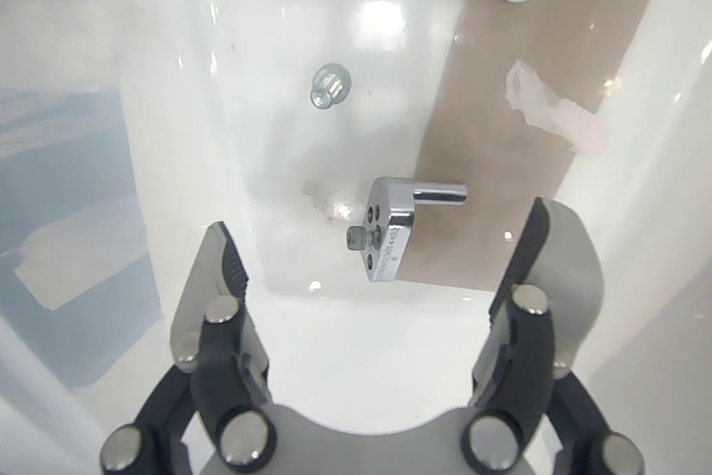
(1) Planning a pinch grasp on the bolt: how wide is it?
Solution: 0.013m
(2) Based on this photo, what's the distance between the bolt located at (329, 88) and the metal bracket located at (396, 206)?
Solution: 0.048m
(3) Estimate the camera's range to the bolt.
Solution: 0.117m
